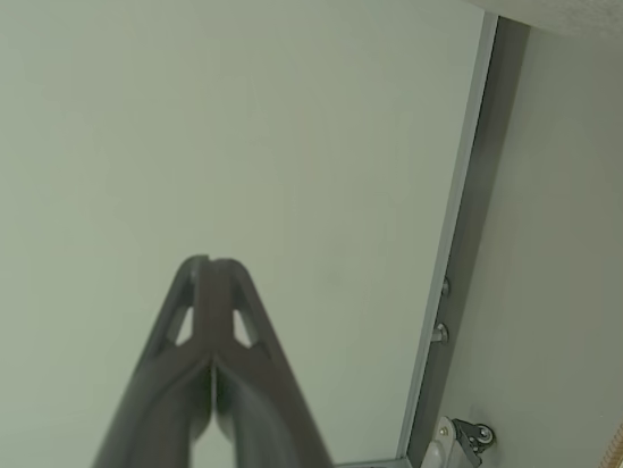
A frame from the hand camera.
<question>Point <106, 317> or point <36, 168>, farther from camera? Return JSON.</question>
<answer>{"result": "point <106, 317>"}</answer>
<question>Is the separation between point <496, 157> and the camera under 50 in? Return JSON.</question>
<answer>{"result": true}</answer>
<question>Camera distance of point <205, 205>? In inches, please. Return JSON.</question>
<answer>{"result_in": 31.9}</answer>
